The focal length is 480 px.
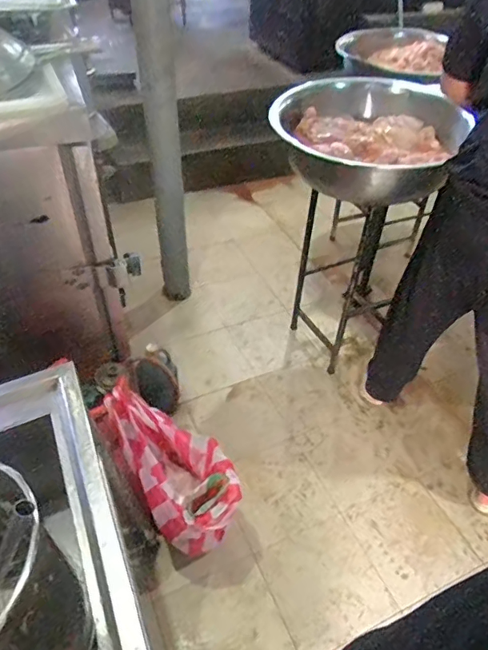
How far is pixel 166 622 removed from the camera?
3.937ft

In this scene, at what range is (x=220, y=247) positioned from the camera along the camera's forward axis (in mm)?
2231

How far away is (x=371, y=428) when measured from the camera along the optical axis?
5.308ft

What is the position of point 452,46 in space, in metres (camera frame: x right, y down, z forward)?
(0.430, -0.574, 0.993)

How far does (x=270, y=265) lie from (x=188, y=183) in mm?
935

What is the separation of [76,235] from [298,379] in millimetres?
1020

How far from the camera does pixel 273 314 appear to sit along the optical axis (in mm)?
2078

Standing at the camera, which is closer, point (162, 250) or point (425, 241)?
point (425, 241)

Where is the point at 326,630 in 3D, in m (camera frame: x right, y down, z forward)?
(0.206, 0.768, 1.178)

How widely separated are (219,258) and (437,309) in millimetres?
1098

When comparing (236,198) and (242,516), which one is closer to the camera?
(242,516)

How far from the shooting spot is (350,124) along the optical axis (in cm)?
155.9

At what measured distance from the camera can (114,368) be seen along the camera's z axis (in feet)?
3.84

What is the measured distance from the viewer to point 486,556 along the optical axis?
4.384ft

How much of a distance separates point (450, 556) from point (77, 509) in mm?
1115

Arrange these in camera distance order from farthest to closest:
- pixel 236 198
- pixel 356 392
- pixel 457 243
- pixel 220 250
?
1. pixel 236 198
2. pixel 220 250
3. pixel 356 392
4. pixel 457 243

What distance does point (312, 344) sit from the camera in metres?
1.90

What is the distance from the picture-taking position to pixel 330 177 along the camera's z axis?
1333mm

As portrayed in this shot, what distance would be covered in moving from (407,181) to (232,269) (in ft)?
3.49

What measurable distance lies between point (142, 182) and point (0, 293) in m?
0.87

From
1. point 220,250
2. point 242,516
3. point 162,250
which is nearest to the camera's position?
point 242,516

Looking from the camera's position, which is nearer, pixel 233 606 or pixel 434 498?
pixel 233 606

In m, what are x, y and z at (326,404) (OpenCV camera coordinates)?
(0.292, 0.285, 1.689)
